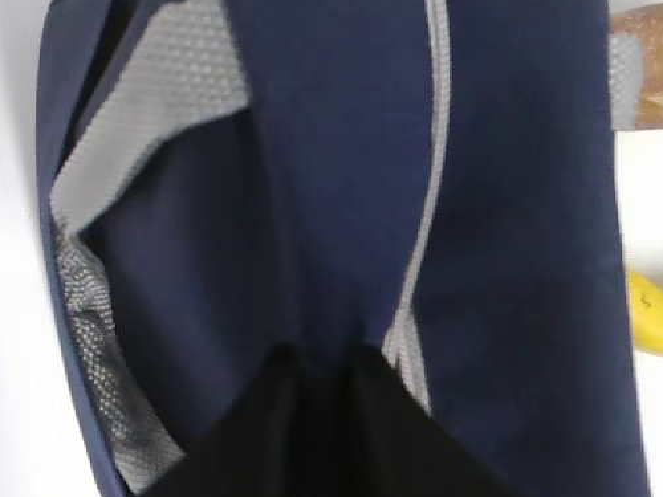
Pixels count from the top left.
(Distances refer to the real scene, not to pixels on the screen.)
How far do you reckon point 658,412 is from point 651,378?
23 mm
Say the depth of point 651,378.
409 mm
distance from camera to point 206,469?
76 mm
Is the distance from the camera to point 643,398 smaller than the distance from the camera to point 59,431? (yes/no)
no
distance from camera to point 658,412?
412 mm
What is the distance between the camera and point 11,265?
291 mm
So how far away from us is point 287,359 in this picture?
109 mm
